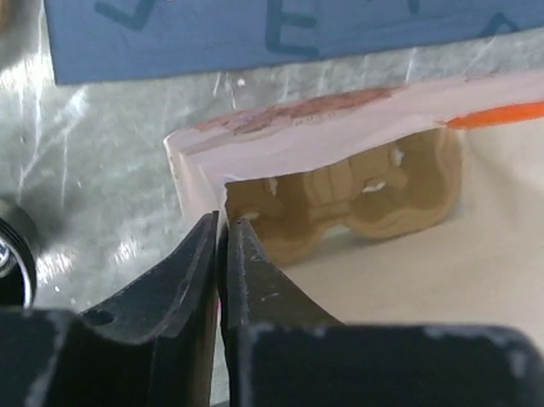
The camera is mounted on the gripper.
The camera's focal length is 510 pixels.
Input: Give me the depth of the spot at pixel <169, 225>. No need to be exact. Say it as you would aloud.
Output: Three hundred eighty-seven millimetres.
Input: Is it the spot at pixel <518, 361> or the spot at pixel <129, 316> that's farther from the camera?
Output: The spot at pixel <129, 316>.
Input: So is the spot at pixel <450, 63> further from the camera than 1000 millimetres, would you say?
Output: No.
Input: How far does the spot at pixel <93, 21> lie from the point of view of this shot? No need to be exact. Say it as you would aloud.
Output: Three hundred thirty-seven millimetres.
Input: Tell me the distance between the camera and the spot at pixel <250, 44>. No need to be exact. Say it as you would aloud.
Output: Three hundred seventy-five millimetres.
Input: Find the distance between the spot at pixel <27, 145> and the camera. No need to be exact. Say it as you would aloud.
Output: Three hundred forty-eight millimetres.
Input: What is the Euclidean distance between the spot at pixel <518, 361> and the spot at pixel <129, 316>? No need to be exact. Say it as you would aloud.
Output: Fifty-six millimetres.
